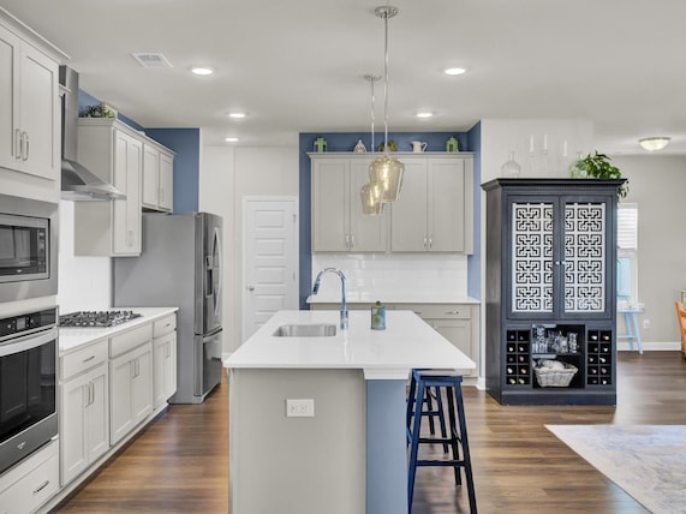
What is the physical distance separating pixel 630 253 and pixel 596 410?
3.57 m

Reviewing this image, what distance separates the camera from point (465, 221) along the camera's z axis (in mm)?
6252

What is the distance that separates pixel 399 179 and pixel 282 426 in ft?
4.70

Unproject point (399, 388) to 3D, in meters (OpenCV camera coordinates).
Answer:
(0.26, 0.60, 2.74)

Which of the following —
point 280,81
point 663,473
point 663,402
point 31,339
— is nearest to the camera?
point 31,339

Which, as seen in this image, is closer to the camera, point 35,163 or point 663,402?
point 35,163

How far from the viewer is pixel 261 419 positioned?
2.79m

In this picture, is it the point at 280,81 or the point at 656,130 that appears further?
the point at 656,130

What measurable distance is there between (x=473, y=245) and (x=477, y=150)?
0.97m

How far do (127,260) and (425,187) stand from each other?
9.92 feet

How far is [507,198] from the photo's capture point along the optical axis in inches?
213

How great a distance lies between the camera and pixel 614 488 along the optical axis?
3.44m

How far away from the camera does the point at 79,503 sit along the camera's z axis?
326 cm

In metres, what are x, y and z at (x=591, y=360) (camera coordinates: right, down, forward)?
(2.27, 0.95, 5.47)

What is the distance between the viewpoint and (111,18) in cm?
337

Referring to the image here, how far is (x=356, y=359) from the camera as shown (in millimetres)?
2701

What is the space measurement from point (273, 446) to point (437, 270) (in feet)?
13.4

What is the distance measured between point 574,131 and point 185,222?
383 cm

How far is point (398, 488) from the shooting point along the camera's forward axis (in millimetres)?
2731

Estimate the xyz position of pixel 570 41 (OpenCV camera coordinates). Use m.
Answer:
(1.42, -1.35, 3.74)

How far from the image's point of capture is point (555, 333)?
18.4 feet

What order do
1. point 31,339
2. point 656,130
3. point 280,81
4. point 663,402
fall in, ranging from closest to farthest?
point 31,339, point 280,81, point 663,402, point 656,130
